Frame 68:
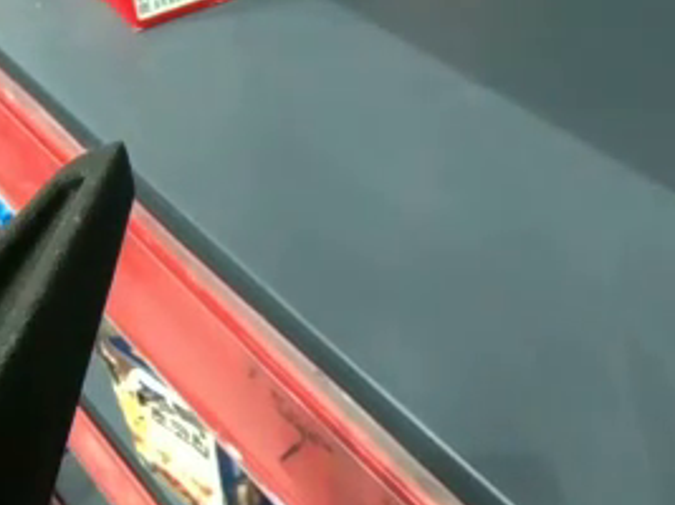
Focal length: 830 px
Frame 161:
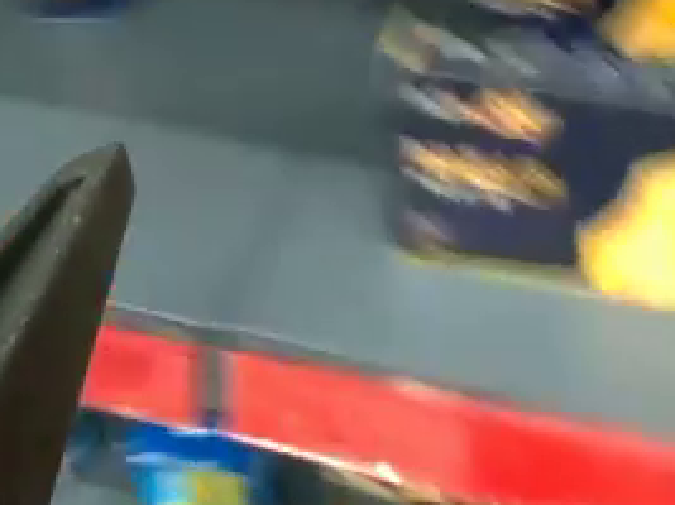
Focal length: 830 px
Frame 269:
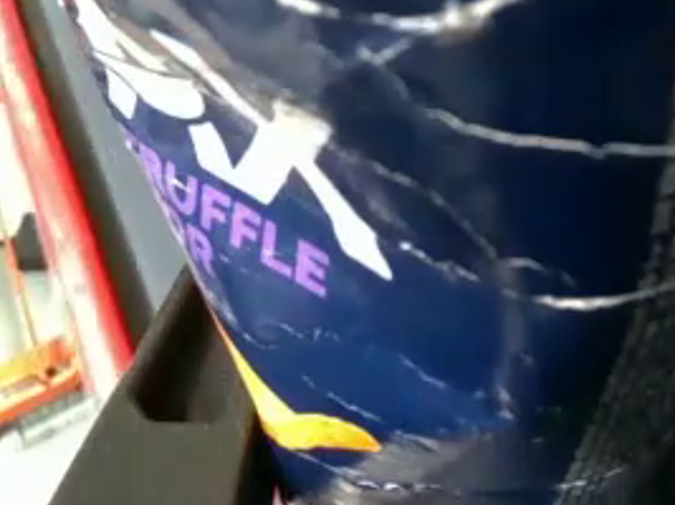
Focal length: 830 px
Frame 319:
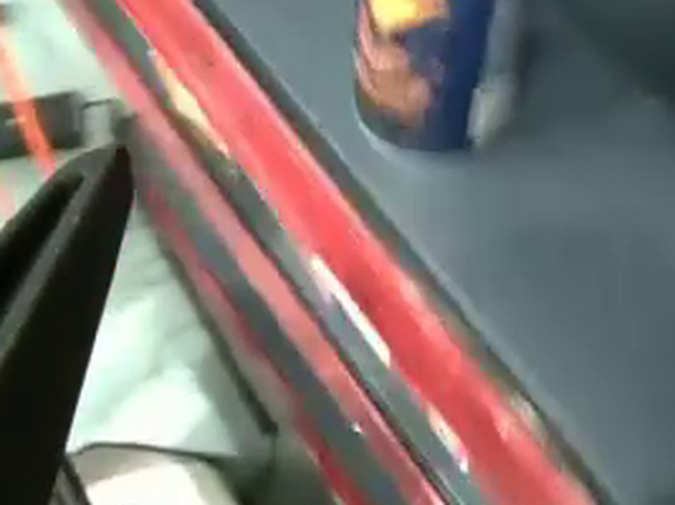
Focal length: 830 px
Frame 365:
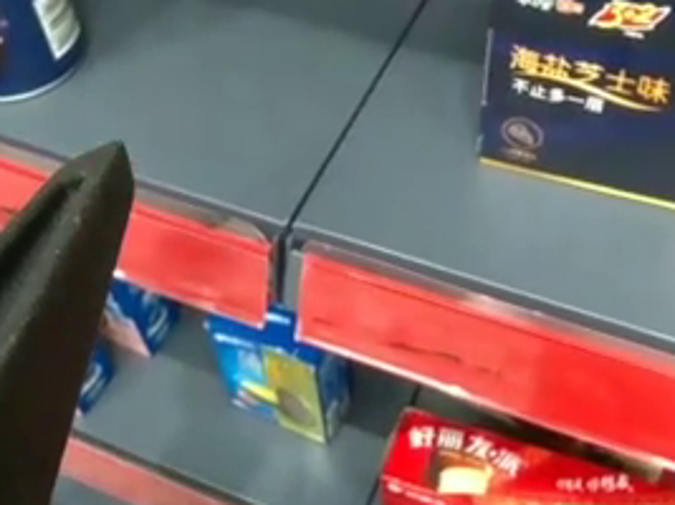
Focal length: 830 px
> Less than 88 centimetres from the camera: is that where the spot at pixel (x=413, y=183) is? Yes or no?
Yes.
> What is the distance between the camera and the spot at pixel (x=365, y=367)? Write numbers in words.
Seventy-six centimetres.
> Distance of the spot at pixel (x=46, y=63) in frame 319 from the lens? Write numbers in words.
One hundred sixty-five centimetres.
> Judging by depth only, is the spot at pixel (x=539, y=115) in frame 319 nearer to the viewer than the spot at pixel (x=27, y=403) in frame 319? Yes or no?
No.
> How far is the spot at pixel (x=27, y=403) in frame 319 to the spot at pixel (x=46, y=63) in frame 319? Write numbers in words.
One hundred sixty-nine centimetres.
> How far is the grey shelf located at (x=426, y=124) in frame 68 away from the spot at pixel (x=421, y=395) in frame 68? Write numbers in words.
Twelve centimetres.
